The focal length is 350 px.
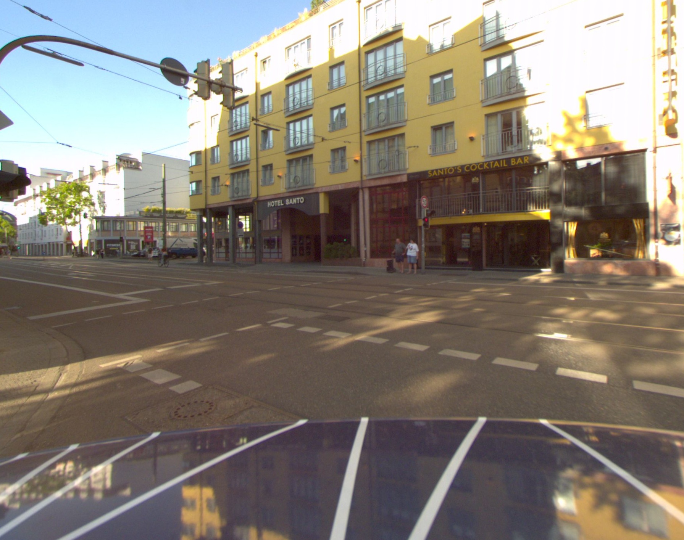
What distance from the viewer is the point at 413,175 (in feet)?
60.6

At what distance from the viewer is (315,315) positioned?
806cm

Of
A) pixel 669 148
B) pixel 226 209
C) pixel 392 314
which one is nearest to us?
pixel 392 314

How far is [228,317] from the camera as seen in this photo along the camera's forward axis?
8446mm

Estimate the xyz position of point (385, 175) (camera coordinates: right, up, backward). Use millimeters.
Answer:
(2564, 5395, -19403)

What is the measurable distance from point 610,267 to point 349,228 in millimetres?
19668

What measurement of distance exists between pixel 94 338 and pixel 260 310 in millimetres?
3321

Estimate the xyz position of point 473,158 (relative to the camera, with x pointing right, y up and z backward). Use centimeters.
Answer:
(652, 548, -1626)

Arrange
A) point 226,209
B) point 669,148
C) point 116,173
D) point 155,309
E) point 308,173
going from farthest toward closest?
point 116,173, point 226,209, point 308,173, point 669,148, point 155,309

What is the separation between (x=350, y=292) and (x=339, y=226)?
19.3 meters

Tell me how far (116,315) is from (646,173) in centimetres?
1851

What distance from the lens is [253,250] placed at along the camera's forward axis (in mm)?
32635

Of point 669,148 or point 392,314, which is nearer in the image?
point 392,314

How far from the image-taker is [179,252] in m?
43.5

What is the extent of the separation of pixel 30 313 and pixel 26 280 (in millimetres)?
12804

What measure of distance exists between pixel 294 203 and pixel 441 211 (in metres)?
11.0

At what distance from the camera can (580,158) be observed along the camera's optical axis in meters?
13.5

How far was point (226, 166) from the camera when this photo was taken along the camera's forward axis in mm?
29508

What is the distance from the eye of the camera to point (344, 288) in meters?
12.9

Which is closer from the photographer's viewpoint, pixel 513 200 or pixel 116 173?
pixel 513 200

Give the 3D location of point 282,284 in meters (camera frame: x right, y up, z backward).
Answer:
(-2.43, -0.56, -14.86)

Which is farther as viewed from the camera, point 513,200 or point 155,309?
point 513,200

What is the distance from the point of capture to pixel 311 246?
31275mm
